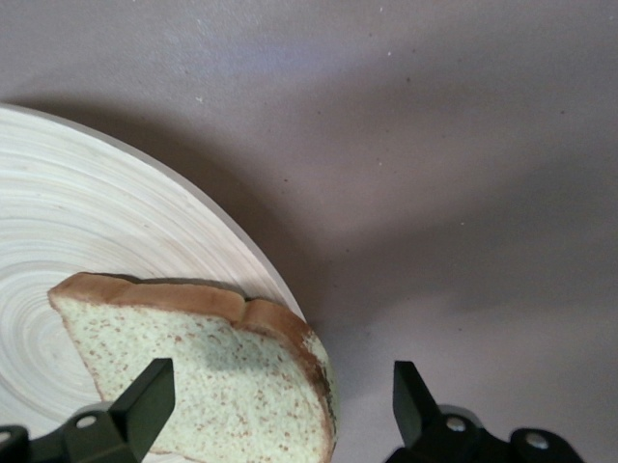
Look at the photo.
Question: Current distance from fingertips to the round pale plate seen at [89, 204] (inches)? Roughly is fine.
Answer: Approximately 4 inches.

Question: With respect to the gripper, is the bread seen at [256, 394] located on the left or on the right?
Answer: Left.

